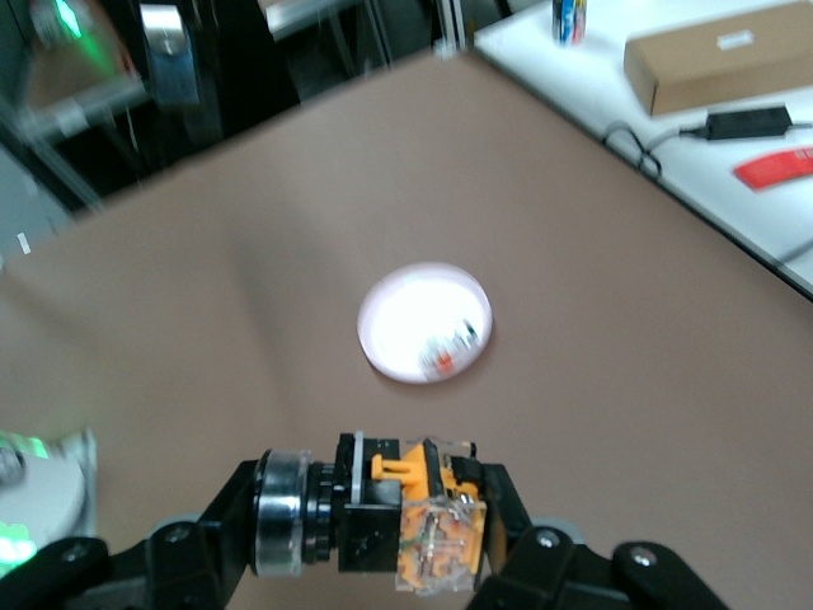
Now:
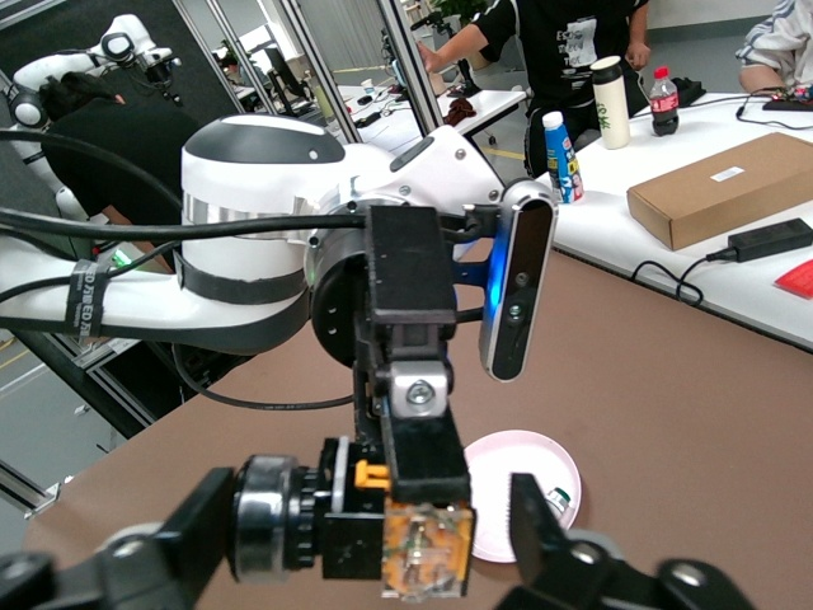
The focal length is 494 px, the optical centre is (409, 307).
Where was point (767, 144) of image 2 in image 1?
[790, 14]
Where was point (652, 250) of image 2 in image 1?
[630, 115]
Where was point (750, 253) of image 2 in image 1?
[722, 135]
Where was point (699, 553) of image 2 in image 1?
[572, 394]
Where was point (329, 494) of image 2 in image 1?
moved
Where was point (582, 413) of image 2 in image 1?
[512, 264]
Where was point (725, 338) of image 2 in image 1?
[666, 216]
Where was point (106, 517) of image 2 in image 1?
[52, 293]
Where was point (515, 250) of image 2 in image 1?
moved
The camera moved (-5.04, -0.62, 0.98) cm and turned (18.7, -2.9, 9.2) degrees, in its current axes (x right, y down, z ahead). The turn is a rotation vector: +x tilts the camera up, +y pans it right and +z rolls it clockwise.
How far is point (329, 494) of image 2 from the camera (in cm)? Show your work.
Same point in image 1: it moved, so can't triangulate
Depth ≈ 15.2 cm
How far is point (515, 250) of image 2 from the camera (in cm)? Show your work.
Same point in image 1: it moved, so can't triangulate
Depth ≈ 24.1 cm
